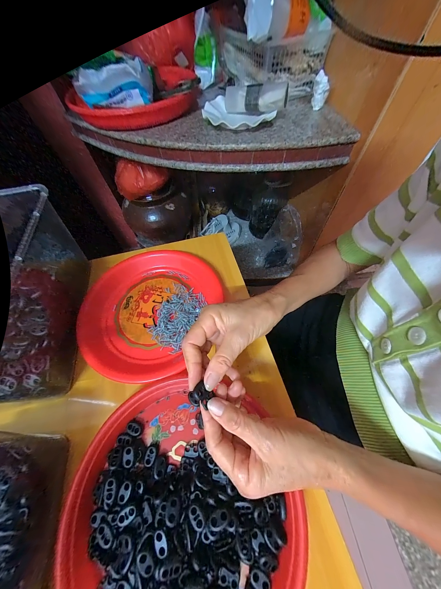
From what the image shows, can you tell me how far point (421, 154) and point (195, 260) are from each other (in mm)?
596

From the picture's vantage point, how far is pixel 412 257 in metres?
0.20

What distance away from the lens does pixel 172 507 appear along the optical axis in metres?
0.20

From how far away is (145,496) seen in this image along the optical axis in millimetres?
207

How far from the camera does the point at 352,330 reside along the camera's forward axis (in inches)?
14.84

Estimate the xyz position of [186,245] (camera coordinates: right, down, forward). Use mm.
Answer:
(-71, -102, 407)

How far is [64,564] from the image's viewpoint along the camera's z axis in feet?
0.61

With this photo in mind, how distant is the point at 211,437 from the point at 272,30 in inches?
30.43

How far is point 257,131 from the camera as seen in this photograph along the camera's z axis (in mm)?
451

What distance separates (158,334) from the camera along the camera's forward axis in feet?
1.01

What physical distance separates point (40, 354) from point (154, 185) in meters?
0.65

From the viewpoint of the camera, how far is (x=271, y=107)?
0.45 metres

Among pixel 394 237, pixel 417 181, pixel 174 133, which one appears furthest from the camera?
pixel 174 133

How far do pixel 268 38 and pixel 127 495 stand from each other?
0.84m

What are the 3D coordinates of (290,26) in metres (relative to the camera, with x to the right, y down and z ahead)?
(0.151, -0.581, 0.419)

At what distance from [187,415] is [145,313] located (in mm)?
169

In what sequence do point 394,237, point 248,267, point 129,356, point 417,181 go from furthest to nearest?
point 248,267
point 129,356
point 394,237
point 417,181

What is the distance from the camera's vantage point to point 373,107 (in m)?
0.42

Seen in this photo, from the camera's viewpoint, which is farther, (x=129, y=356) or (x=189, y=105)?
(x=189, y=105)

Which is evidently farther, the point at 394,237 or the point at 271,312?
the point at 394,237

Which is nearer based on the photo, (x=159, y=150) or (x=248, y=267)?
(x=159, y=150)

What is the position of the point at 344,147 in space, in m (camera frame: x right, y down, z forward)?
(0.291, -0.344, 0.453)

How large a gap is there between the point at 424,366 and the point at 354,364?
0.660ft
